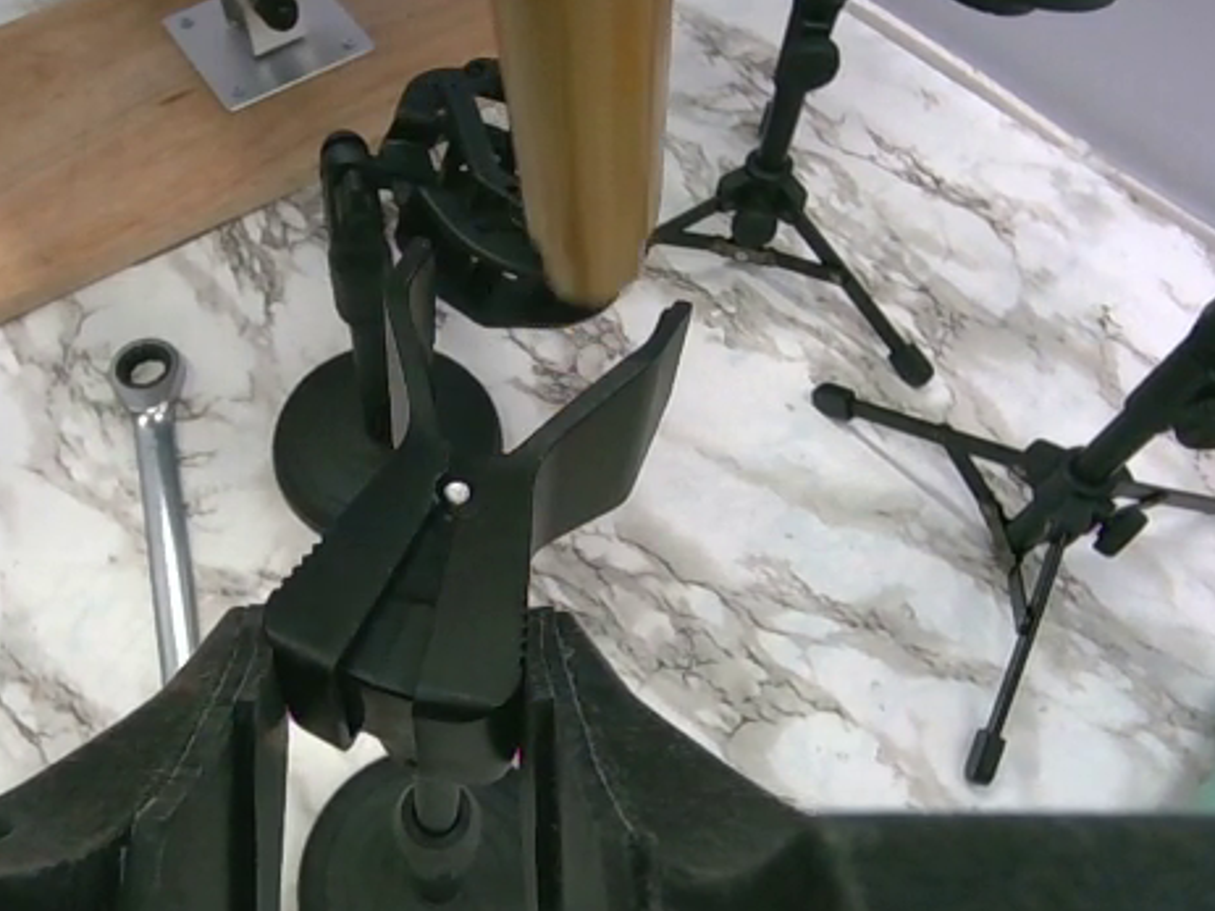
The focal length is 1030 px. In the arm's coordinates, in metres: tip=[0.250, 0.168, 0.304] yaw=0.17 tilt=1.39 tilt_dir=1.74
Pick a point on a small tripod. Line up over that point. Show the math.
Small tripod: pixel (1087, 492)
Going straight down, the gripper lands at: (413, 632)
Offset right in the image: about 0.250 m
Offset up in the image: about 0.139 m
Image right, in the arm's axes = (cos(yaw), sin(yaw)) = (cos(0.17), sin(0.17)) = (0.986, 0.169)
Image up, in the arm's axes = (-sin(yaw), cos(yaw)) = (-0.169, 0.986)
Move = offset right * image right + offset up * image up = 0.250 * (0.986, 0.169) + 0.139 * (-0.169, 0.986) = (0.223, 0.179) m
New position = tip + move = (0.250, 0.168) + (0.223, 0.179) = (0.473, 0.347) m
Length of the move = sqrt(0.223^2 + 0.179^2) = 0.286 m
Lined up before moving (within 0.02 m)? 0.286 >= 0.02, so no
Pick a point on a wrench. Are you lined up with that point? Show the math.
Wrench: pixel (148, 371)
Going straight down, the gripper lands at: (413, 632)
Offset right in the image: about -0.155 m
Offset up in the image: about 0.264 m
Image right, in the arm's axes = (cos(yaw), sin(yaw)) = (cos(0.17), sin(0.17)) = (0.986, 0.169)
Image up, in the arm's axes = (-sin(yaw), cos(yaw)) = (-0.169, 0.986)
Move = offset right * image right + offset up * image up = -0.155 * (0.986, 0.169) + 0.264 * (-0.169, 0.986) = (-0.197, 0.234) m
New position = tip + move = (0.250, 0.168) + (-0.197, 0.234) = (0.053, 0.402) m
Length of the move = sqrt((-0.197)^2 + 0.234^2) = 0.306 m
Lined up (within 0.02 m)? 0.306 >= 0.02, so no
